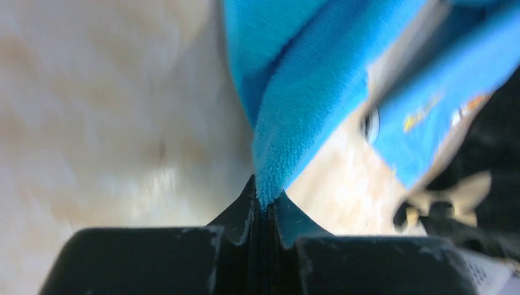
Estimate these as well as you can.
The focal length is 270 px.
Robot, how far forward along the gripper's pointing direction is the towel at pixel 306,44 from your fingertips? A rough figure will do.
Projected onto the approach axis, the distance from the fingertips to the towel at pixel 306,44 comes to 50 millimetres.
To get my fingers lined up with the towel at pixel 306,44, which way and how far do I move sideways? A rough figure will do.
The horizontal offset in the image from the tool tip to the towel at pixel 306,44 is 22 millimetres right.
